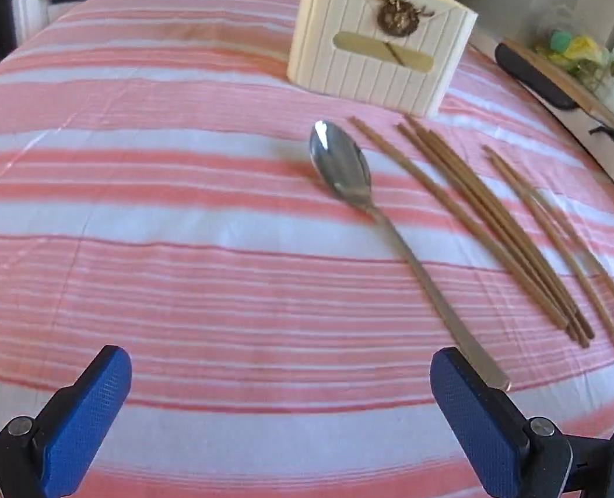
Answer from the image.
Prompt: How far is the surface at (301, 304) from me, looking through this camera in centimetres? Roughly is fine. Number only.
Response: 17

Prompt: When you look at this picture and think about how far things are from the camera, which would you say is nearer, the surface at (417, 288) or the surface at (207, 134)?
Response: surface at (417, 288)

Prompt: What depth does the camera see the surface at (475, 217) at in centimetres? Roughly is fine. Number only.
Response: 25

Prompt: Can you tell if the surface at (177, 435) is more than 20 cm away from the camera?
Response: no

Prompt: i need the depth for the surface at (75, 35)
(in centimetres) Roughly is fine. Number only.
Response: 33

